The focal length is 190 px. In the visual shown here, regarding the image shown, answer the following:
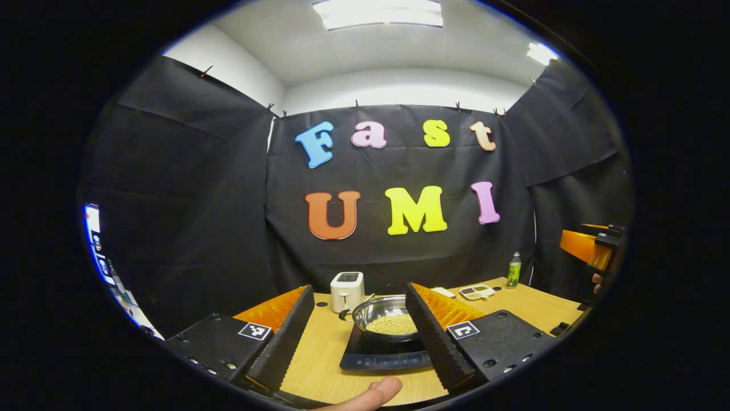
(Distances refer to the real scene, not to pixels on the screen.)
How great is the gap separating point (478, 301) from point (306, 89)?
9.608 ft

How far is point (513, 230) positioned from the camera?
0.913 m

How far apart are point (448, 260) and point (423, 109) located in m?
1.200

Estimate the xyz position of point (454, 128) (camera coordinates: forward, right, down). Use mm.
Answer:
(1077, 657, -648)

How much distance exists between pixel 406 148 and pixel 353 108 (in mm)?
540

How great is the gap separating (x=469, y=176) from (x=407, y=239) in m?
0.606

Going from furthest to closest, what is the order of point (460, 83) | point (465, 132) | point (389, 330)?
point (460, 83)
point (465, 132)
point (389, 330)

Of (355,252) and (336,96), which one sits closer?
(355,252)

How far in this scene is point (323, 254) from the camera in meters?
1.013

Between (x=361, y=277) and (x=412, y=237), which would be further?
(x=412, y=237)

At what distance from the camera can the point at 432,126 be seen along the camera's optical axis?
3.604 feet

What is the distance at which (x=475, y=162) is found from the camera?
1015 mm

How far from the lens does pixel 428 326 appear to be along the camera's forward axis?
88mm

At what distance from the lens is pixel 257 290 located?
0.836 m

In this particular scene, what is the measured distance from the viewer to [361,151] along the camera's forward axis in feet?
3.595

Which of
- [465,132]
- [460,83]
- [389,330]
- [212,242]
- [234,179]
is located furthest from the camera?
[460,83]

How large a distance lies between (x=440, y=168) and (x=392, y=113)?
22.19 inches

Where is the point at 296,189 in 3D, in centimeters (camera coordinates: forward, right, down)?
(108.0, -41.1, -13.5)

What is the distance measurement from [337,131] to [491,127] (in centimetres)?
118.9

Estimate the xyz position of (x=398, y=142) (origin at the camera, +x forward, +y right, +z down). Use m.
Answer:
(1.097, 0.230, -0.479)

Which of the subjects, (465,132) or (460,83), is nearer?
(465,132)

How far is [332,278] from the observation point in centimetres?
98.6

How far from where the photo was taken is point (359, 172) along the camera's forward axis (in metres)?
1.079
